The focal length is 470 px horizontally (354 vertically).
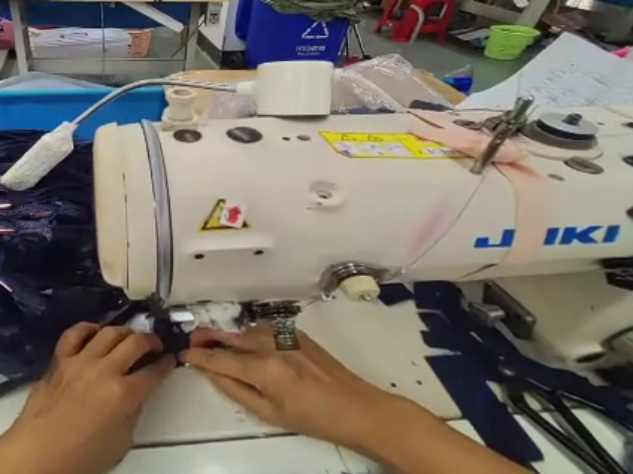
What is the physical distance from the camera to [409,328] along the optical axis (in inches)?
18.57

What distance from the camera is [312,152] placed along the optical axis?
0.770 ft

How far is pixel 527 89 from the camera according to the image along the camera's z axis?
777 mm

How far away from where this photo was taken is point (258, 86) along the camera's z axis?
0.26 meters

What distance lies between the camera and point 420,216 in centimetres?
24.4

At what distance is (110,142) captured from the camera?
19.8 centimetres

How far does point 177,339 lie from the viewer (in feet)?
1.26

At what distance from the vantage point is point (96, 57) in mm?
1986
